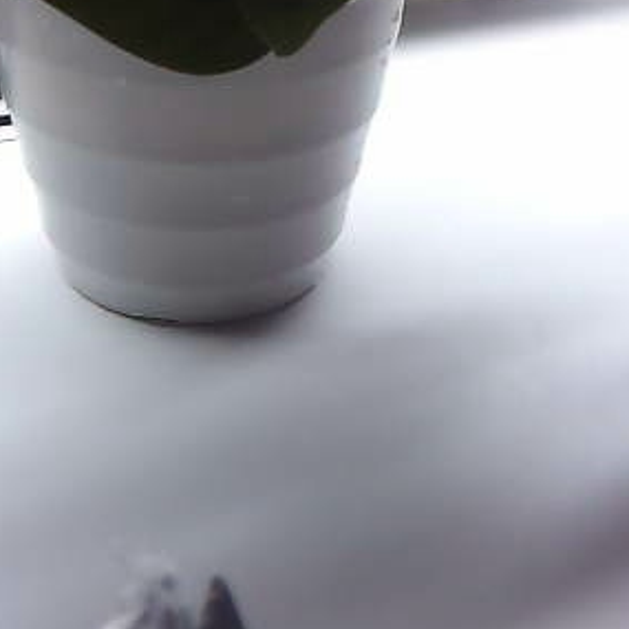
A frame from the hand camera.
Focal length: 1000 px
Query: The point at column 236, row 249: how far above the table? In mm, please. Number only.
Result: 37
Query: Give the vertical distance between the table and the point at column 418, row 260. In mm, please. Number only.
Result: 0
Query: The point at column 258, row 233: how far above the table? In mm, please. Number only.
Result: 43
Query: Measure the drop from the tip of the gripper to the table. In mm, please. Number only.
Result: 149
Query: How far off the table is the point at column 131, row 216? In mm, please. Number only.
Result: 51
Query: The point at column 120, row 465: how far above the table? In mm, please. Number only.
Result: 0
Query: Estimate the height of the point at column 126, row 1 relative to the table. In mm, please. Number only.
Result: 153
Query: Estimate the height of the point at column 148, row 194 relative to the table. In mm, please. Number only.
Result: 62
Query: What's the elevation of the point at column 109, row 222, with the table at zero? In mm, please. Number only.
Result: 46
